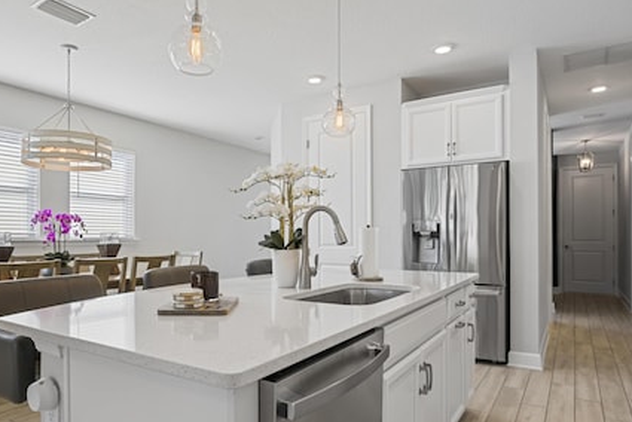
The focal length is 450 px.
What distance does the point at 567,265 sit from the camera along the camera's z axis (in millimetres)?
8726

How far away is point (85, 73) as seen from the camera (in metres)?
4.18

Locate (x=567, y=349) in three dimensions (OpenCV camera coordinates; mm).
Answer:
(2404, 1348, 4471)

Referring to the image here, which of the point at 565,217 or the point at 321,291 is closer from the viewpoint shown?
the point at 321,291

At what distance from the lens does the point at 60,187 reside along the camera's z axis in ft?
16.0

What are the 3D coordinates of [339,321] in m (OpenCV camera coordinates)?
(0.06, 0.32, 1.26)

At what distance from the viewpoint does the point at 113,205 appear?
18.2ft

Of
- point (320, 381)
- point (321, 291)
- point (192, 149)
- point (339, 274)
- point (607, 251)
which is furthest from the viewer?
point (607, 251)

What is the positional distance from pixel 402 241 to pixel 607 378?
190cm

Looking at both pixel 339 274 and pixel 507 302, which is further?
pixel 507 302

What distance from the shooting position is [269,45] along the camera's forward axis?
12.2 feet

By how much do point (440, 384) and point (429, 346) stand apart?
1.07 feet

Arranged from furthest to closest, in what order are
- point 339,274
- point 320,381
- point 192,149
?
point 192,149 → point 339,274 → point 320,381

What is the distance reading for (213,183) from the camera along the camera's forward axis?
7.12 metres

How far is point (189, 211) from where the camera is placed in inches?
262

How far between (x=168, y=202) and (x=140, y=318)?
5.29 m

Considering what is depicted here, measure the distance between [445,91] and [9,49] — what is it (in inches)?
170

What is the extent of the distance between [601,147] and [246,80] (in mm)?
7114

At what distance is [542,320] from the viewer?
13.4 ft

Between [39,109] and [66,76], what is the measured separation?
0.79 metres

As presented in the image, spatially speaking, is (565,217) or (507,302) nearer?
(507,302)

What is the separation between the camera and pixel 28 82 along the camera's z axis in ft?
14.3

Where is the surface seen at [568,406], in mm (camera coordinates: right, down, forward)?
(1611, 1260, 2963)
